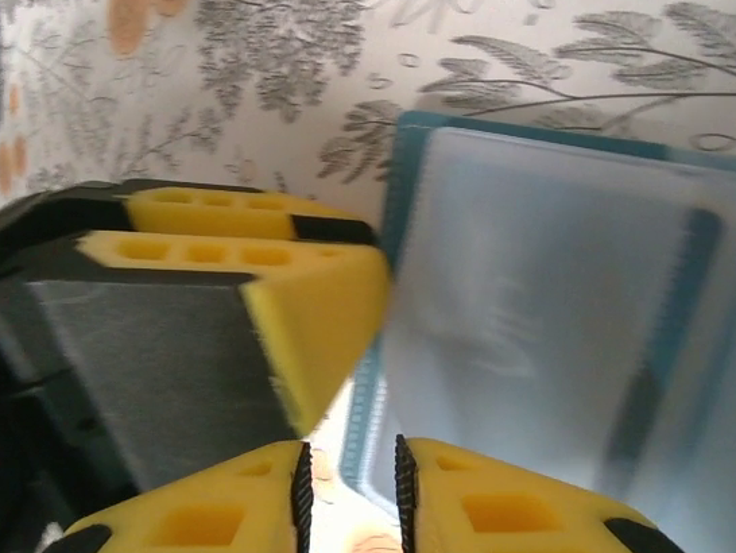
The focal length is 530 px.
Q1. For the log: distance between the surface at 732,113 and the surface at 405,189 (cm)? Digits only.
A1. 6.4

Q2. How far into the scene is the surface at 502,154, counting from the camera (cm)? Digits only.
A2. 10.6

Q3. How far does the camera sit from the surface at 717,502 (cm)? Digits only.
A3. 8.9

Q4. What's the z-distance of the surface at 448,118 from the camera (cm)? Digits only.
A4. 12.2

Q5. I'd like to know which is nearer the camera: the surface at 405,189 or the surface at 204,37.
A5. surface at 405,189

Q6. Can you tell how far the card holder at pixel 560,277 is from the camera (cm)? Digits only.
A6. 10.1

